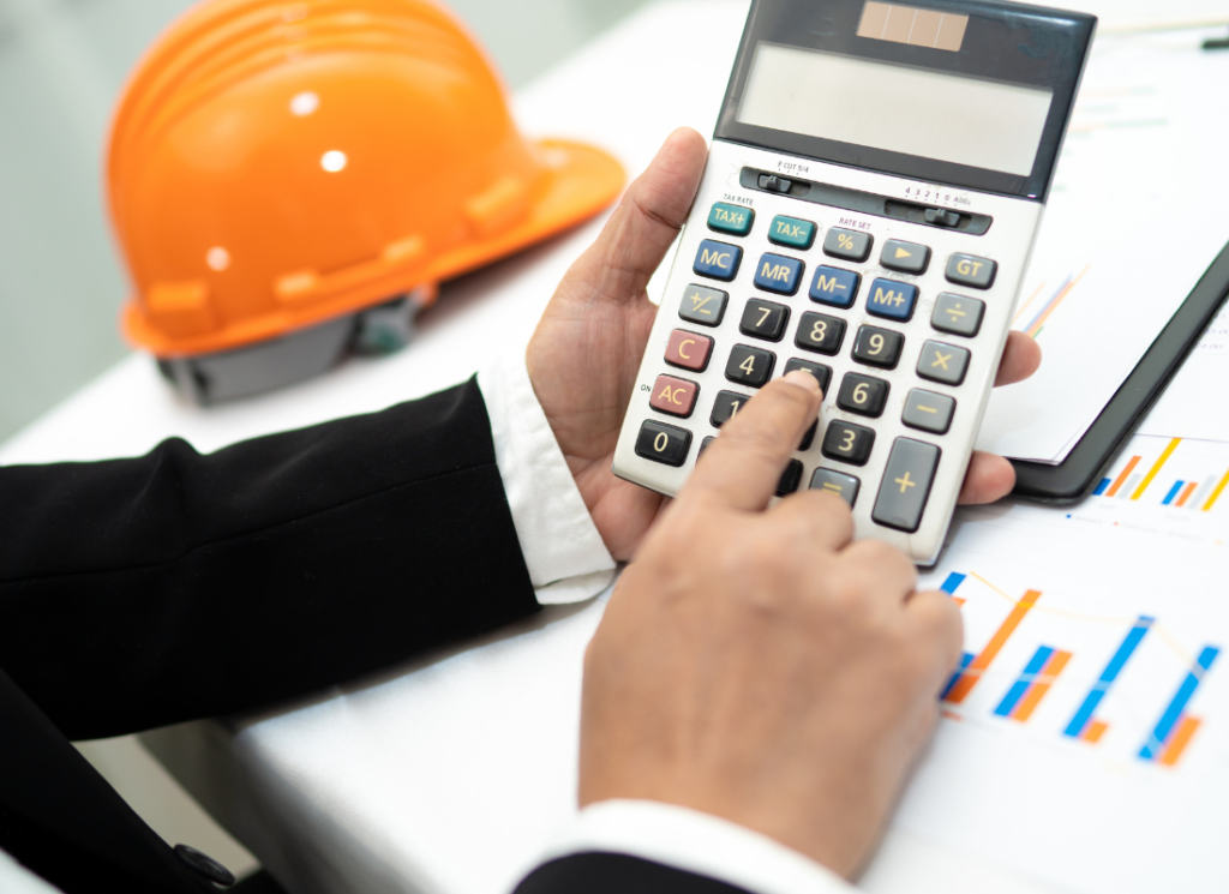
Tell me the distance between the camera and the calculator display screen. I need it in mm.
~348 millimetres
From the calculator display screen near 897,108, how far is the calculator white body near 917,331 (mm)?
~73 millimetres
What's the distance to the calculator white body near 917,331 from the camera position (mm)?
~331 millimetres
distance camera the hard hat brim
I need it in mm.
~551 millimetres
